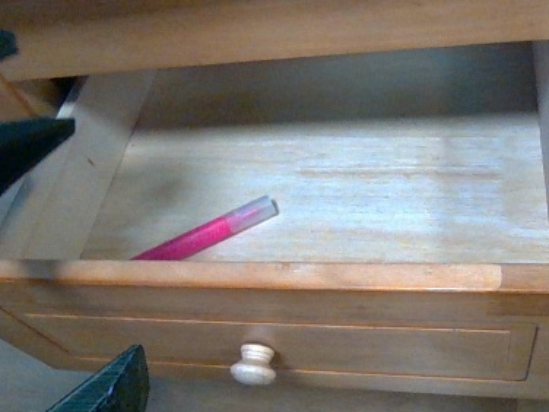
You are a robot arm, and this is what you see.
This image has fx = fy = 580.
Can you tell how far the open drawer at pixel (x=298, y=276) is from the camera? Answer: 257 mm from the camera.
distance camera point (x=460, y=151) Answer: Approximately 405 mm.
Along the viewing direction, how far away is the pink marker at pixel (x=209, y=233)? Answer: I'd estimate 415 mm.
